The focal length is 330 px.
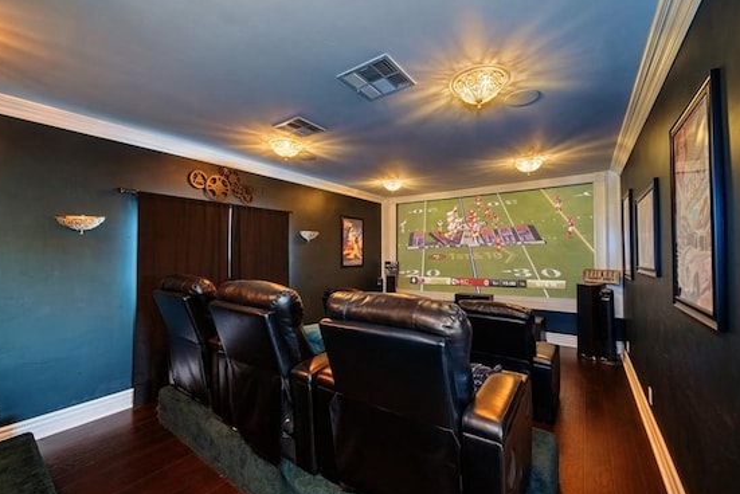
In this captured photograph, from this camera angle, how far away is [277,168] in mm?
4516

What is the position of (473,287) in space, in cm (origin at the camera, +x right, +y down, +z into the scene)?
(184, 73, 584)

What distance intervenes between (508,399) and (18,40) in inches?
124

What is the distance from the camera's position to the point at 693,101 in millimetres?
1503

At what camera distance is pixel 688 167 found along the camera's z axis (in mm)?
1588

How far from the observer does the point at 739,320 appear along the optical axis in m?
1.13

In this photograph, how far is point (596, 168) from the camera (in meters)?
4.55

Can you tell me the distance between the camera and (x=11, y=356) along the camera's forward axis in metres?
2.45

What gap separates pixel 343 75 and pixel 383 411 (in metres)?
2.04

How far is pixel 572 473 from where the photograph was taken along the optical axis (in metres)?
2.08

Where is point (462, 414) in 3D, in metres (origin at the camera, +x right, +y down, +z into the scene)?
(0.34, 0.62, 1.22)

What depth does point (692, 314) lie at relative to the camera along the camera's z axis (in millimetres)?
1538

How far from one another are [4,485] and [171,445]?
89cm

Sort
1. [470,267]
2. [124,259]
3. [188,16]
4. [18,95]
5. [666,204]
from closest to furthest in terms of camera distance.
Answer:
[188,16]
[666,204]
[18,95]
[124,259]
[470,267]

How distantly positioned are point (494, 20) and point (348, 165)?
291 cm

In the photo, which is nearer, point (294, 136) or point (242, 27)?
point (242, 27)

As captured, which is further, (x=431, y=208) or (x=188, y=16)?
(x=431, y=208)

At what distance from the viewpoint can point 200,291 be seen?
2268 mm

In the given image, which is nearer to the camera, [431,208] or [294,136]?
[294,136]

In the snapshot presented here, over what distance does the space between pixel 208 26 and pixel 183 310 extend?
1.80 meters

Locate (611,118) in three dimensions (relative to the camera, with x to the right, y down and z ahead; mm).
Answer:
(2149, -1141, 2936)

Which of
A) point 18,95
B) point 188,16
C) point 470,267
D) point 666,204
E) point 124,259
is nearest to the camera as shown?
point 188,16

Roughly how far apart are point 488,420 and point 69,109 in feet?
12.2
